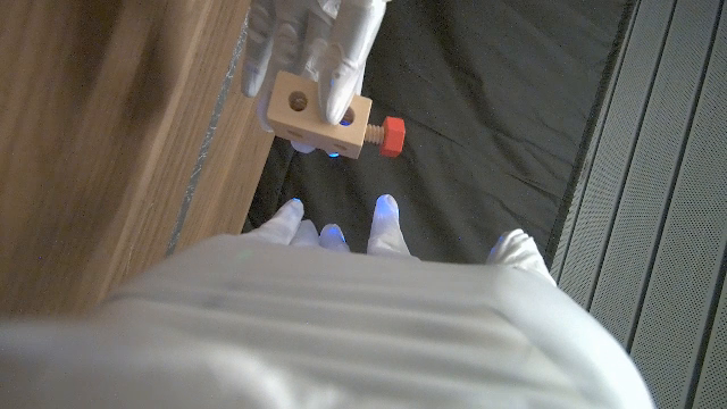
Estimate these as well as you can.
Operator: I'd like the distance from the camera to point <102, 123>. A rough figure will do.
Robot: 19 cm
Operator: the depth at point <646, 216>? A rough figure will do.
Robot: 126 cm
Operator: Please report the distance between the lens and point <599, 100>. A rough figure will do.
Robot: 75 cm
